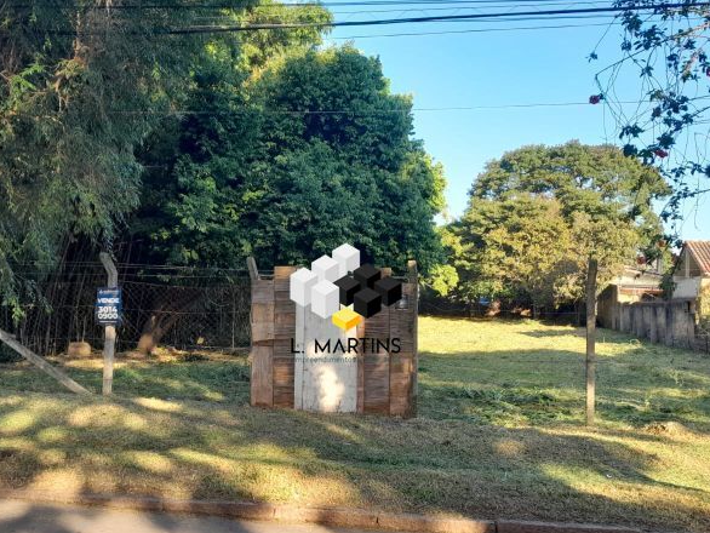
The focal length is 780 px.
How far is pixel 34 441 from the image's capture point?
8629 millimetres

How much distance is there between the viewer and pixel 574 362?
21240 mm

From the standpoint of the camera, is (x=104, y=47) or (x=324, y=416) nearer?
(x=104, y=47)

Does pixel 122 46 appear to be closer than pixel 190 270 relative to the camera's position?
Yes

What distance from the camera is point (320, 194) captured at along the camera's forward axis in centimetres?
1889

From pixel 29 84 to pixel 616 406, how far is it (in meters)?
9.81

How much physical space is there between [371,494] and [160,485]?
1926 mm

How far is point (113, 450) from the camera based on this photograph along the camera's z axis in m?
8.25

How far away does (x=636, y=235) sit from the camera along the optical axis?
143ft

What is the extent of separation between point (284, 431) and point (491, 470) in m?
2.70

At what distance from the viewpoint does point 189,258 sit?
1851cm

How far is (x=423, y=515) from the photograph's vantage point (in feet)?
20.7

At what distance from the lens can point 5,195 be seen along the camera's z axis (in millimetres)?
8188

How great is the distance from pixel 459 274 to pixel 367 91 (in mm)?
29039

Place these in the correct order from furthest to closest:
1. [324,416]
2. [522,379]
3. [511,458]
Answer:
[522,379]
[324,416]
[511,458]

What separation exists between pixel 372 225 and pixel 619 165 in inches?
1303

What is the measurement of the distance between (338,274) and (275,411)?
2.03 metres

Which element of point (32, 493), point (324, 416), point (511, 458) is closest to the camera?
point (32, 493)

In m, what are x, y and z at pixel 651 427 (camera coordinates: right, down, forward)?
(3.77, 2.04, 9.91)

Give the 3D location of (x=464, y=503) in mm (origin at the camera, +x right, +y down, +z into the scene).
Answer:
(929, 2007, 6552)

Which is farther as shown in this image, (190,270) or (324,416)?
(190,270)

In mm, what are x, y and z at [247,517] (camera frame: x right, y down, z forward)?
(-905, 2121, 6496)

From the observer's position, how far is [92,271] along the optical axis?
18081 millimetres
